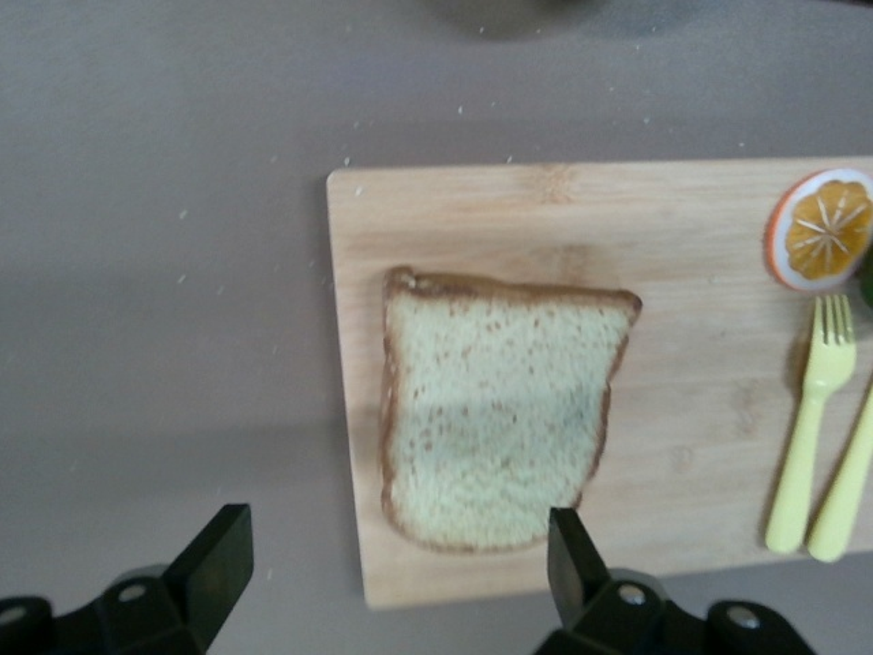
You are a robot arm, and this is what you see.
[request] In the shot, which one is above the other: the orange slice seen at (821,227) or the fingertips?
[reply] the orange slice seen at (821,227)
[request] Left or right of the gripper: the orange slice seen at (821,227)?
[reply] right
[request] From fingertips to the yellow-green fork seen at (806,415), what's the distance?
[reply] approximately 24.1 cm
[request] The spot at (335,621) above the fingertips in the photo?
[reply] no
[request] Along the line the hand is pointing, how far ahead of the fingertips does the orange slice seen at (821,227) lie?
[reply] approximately 9.5 cm
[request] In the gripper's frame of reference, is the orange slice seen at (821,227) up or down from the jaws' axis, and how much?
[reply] up 9.8 cm
